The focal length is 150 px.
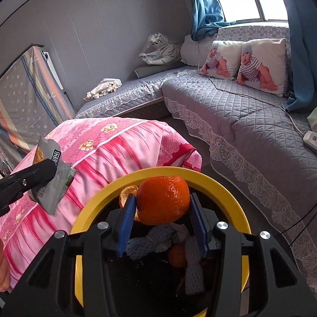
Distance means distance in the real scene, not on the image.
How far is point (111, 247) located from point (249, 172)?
0.551m

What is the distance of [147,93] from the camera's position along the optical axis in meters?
1.327

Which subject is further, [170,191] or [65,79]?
[65,79]

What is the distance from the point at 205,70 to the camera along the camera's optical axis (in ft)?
3.546

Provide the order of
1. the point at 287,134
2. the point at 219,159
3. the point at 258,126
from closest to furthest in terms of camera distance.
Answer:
the point at 287,134 → the point at 258,126 → the point at 219,159

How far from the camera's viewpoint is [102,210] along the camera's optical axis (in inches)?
9.86

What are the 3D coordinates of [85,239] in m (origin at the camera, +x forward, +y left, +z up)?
(0.063, 0.038, -0.042)

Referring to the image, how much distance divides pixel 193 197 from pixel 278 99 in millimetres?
804

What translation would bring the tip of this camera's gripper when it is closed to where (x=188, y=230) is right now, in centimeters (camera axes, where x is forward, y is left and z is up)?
(21.2, -7.2, -14.5)

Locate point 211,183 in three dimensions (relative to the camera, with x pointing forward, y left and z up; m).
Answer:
(0.206, -0.076, -0.036)

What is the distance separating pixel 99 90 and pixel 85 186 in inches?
68.43

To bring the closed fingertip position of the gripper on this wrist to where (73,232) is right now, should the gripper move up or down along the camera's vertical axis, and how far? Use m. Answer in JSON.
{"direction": "down", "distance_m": 0.090}

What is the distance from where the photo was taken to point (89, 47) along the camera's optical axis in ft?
5.233

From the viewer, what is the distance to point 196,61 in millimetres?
1539

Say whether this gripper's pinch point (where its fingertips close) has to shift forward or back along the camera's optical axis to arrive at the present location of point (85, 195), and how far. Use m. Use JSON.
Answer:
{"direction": "forward", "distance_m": 0.131}

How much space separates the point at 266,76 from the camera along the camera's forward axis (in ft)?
1.964

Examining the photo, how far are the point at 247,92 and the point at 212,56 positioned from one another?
568mm

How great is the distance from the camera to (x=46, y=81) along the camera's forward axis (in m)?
1.313

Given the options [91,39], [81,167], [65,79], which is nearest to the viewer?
[81,167]

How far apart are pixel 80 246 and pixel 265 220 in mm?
646

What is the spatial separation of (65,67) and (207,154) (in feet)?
7.635

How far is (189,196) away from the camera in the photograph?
111mm

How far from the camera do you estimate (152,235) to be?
321 mm

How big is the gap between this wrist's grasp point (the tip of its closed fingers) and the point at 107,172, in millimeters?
200

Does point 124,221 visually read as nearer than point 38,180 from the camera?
Yes

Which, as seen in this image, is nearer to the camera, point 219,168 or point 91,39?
point 219,168

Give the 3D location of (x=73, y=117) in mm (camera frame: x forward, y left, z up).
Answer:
(1762, 1157, 559)
